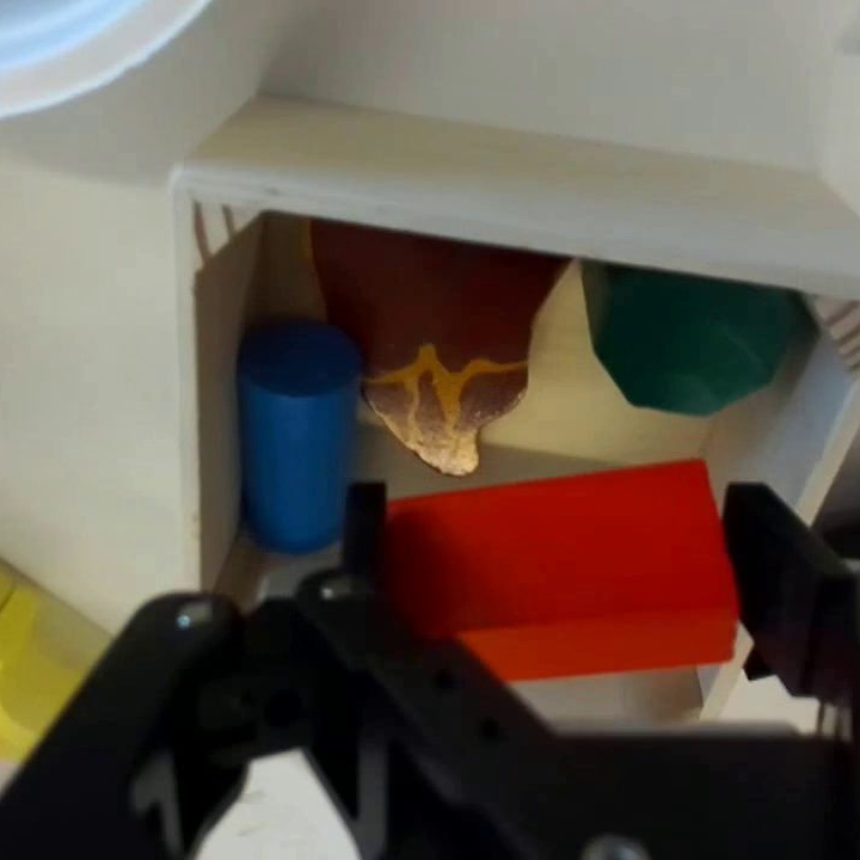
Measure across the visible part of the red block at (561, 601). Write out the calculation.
True span ≈ 3.5 cm
Edge pixels: (545, 479), (571, 677)
Span in the image = √((571 - 545)² + (677 - 479)²) = 200 px
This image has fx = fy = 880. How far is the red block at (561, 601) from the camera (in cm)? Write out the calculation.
Depth = focal length × true span / span in the image = 880 × 3.5 / 200 = 15.4 cm
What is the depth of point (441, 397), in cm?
21.5
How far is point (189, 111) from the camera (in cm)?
20.4
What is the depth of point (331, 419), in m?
0.20
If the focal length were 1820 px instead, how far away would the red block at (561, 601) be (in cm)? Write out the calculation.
Depth = focal length × true span / span in the image = 1820 × 3.5 / 200 = 31.9 cm
